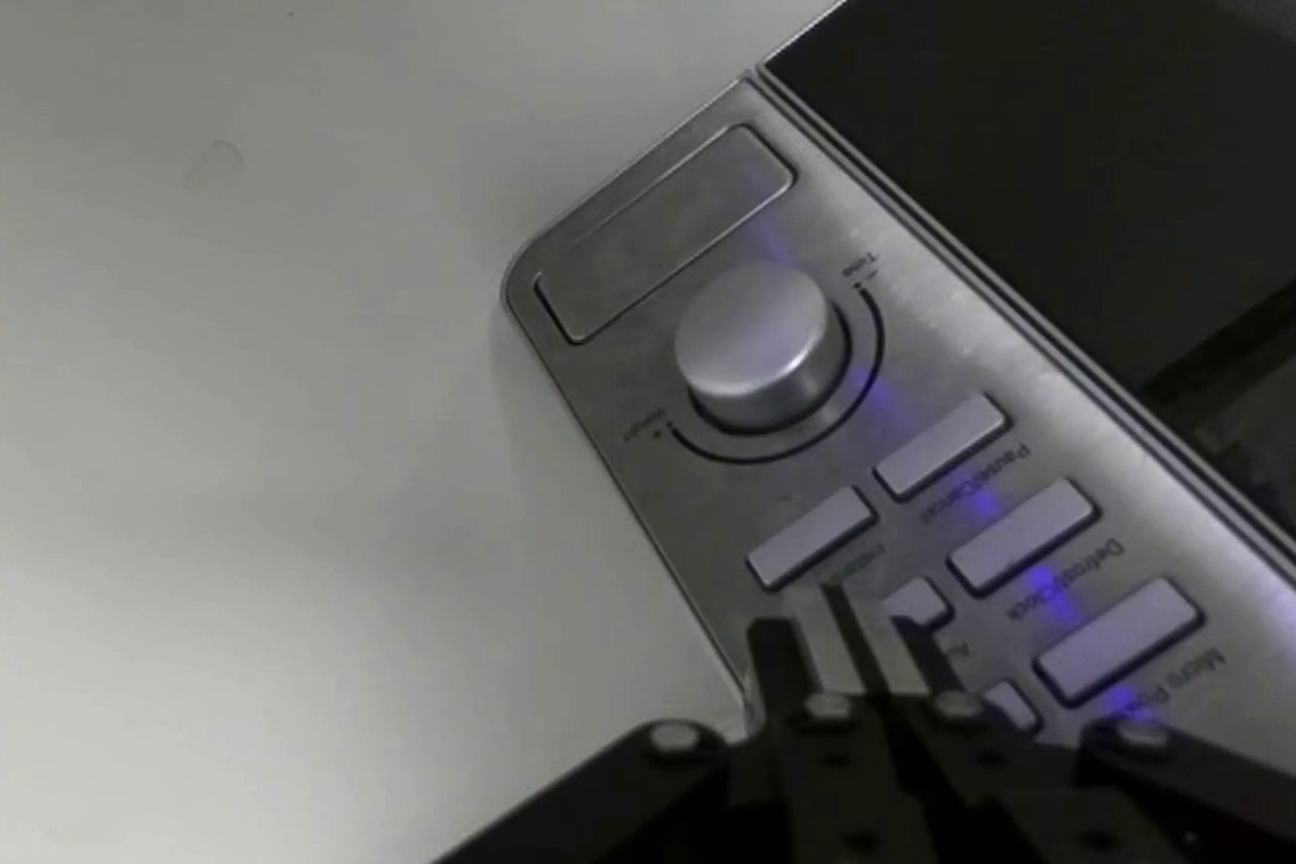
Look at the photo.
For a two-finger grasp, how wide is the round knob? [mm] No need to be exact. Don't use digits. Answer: thirty-one millimetres
